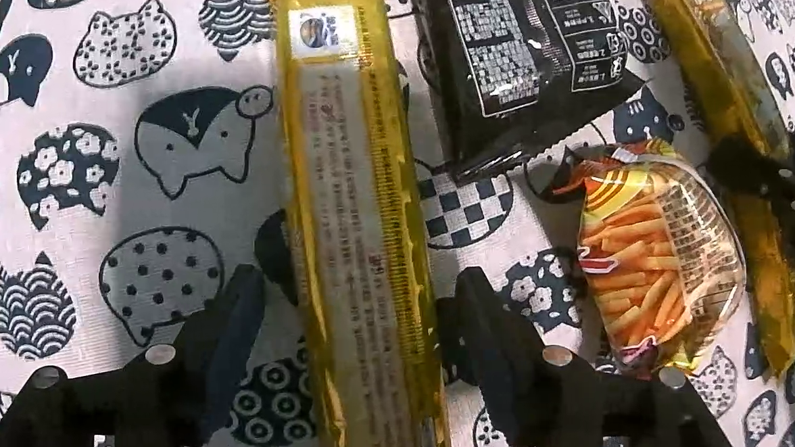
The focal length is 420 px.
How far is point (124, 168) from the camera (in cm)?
12.2
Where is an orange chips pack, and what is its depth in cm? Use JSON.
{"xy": [657, 259], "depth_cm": 9.6}
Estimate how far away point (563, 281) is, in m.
0.134
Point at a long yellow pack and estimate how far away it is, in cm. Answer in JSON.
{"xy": [359, 239], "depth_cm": 11.2}
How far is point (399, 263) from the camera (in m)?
0.112
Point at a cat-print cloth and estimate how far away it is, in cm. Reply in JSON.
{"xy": [170, 144], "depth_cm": 12.8}
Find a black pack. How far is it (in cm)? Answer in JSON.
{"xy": [515, 29], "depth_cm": 12.6}
